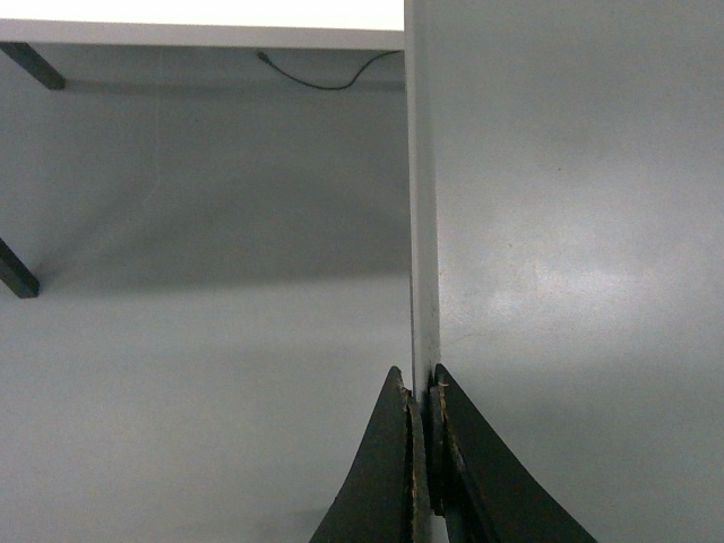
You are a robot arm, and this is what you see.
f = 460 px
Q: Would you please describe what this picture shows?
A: Two dark gripper fingers point at a long, pale vertical edge, with a plain grey surface on either side and a white panel, a thin dark cable and two dark leg-like pieces at the upper left.
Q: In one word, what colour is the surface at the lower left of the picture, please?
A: Grey
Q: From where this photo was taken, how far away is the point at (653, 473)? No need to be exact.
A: Approximately 11 centimeters.
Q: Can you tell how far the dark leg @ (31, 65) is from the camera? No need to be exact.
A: Approximately 106 centimeters.
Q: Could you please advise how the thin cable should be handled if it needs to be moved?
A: Gently, without pulling or kinking it.
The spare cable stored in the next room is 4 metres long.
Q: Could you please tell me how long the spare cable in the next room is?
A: The spare cable is 4 metres long.
